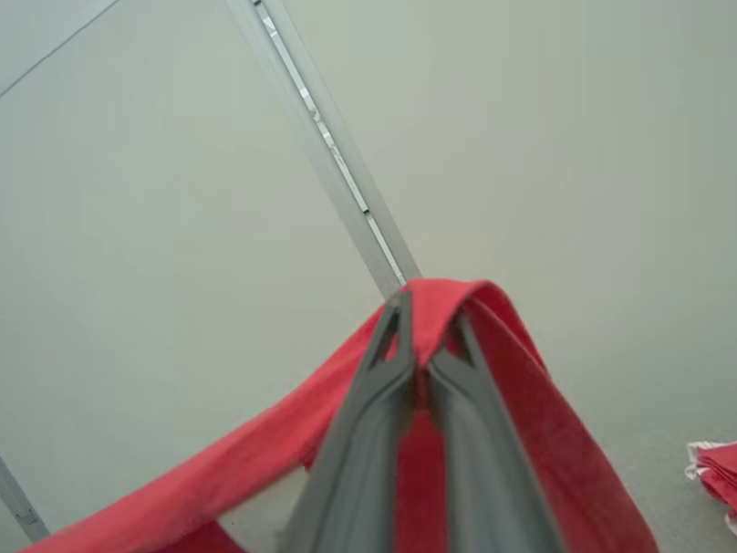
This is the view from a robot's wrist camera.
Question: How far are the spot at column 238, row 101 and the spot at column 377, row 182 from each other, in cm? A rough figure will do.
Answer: It's about 24 cm.

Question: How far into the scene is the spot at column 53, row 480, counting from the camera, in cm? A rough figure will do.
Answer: That's 92 cm.

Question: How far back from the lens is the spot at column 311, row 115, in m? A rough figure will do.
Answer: 0.66 m or so.

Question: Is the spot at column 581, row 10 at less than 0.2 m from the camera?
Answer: No

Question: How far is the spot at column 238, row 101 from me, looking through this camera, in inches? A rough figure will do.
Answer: Somewhere near 27 in.

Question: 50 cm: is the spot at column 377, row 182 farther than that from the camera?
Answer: Yes

